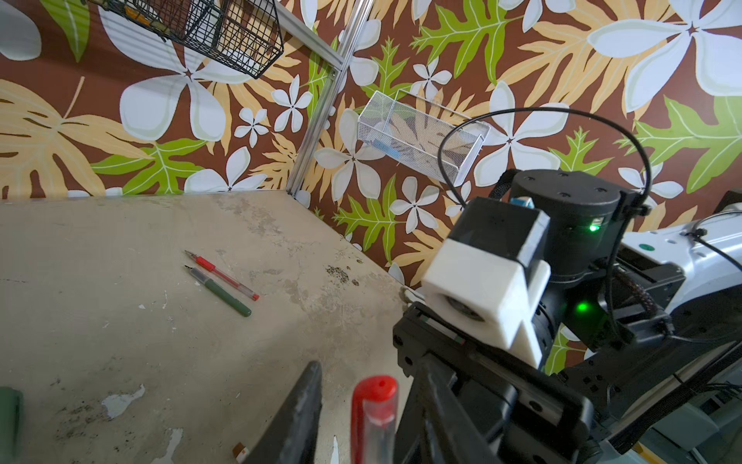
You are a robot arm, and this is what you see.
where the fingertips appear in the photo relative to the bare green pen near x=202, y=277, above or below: below
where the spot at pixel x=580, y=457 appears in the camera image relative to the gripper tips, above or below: below
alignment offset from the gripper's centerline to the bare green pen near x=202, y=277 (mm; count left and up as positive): (250, -148)
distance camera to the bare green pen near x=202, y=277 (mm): 389
